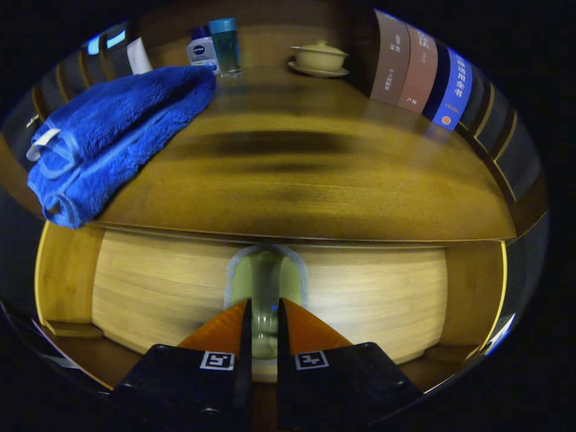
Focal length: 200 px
Q: pixel <225, 93> vs the worktop located at <297, 180>, which is further away
A: pixel <225, 93>
Q: The towel located at <117, 135> and the worktop located at <297, 180>: distance (centimetres)?
A: 13.1
Q: What is the distance between pixel <136, 350> and pixel <126, 340>, measured point to point (centimetres)?
A: 1.8
Q: Work out how far pixel <171, 231> is from pixel <225, 93>. [centimetres]
A: 19.2
Q: Given pixel <394, 143> and the towel located at <117, 135>, return the one closer to the camera.
A: towel located at <117, 135>
